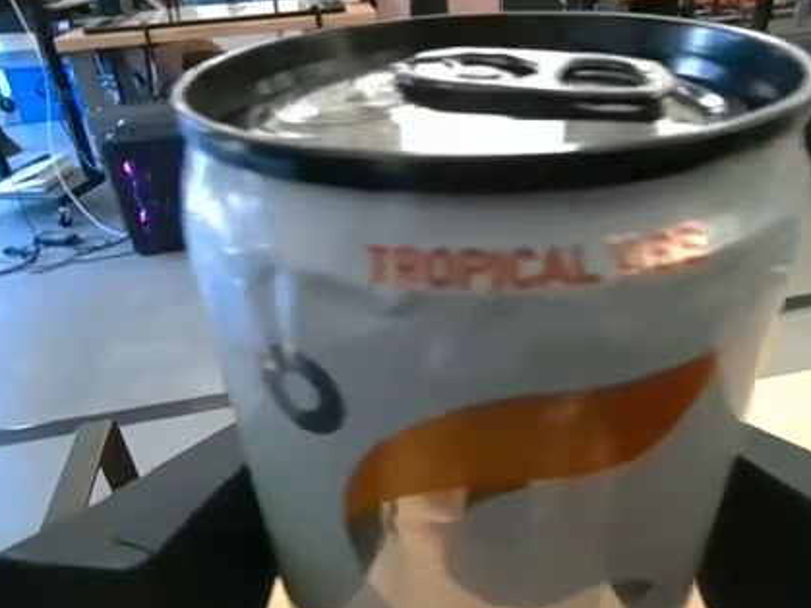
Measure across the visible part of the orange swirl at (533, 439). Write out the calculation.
Physical size: about 3.4 cm
Endpoints: (352, 479), (690, 405)
Size in the image = sqrt((690 - 352)^2 + (479 - 405)^2) = 346 px
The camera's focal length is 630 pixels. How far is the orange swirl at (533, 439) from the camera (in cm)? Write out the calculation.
Distance = focal length * physical size / size in the image = 630 * 3.4 / 346 = 6.2 cm
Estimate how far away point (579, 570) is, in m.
0.07
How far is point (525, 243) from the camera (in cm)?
5.0
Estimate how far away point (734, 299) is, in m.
0.06
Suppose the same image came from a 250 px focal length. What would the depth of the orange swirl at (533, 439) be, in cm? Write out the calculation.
Distance = focal length * physical size / size in the image = 250 * 3.4 / 346 = 2.5 cm
